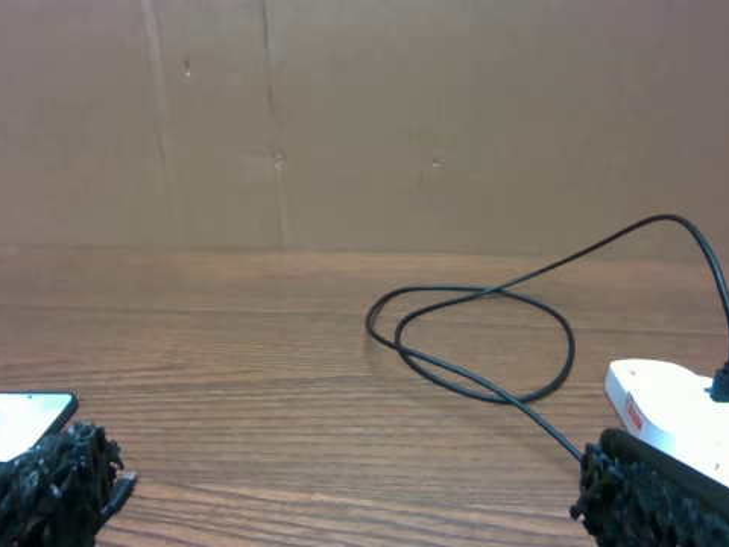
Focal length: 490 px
Could you estimate how far the surface at column 2, row 271 is from the camera (centimetres)? Digits only.
61.2
Could you estimate how far the surface at column 400, row 464 is from the camera (centimetres)? Digits only.
32.6
Could you estimate how far the surface at column 725, row 149 is from the camera (centimetres)? Digits only.
55.1
Could you estimate how far the surface at column 359, row 295 is from the camera (centimetres)? Digits only.
53.7
